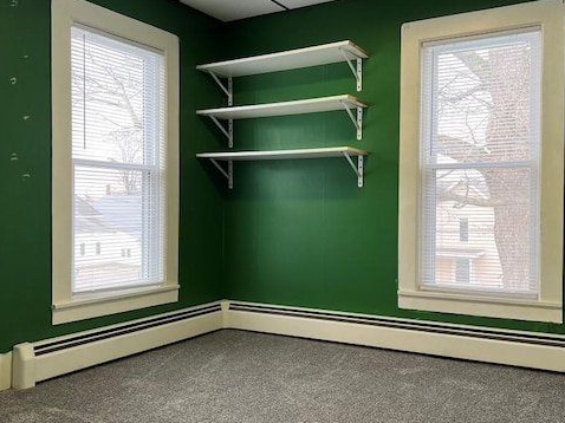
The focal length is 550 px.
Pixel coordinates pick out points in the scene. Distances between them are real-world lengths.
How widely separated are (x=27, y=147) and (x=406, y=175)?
99.4 inches

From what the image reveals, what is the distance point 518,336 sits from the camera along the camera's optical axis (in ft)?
11.8

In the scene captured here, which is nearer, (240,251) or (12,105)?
(12,105)

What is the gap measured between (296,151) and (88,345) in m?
2.01

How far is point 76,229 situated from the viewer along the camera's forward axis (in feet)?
11.9

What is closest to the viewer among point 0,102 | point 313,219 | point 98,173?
point 0,102

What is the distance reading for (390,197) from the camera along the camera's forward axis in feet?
13.6

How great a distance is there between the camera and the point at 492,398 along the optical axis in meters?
2.99

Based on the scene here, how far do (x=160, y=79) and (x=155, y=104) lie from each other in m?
0.20

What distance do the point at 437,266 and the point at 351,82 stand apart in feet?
5.18

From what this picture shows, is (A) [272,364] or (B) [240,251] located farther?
(B) [240,251]

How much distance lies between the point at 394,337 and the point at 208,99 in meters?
2.49

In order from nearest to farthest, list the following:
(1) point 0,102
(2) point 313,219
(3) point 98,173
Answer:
(1) point 0,102
(3) point 98,173
(2) point 313,219

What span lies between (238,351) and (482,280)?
1820mm

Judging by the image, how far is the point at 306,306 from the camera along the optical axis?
14.8ft

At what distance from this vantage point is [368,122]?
424cm

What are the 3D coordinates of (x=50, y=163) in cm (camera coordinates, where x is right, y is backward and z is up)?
(-142, -347, 29)

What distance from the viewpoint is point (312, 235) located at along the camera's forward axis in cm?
451

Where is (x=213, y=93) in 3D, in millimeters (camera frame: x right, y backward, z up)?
(-593, -4810, 1014)

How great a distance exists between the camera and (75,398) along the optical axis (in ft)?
10.0

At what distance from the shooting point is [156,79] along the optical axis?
4288 millimetres

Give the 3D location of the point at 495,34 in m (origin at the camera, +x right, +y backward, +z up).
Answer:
(1.47, -3.74, 1.21)
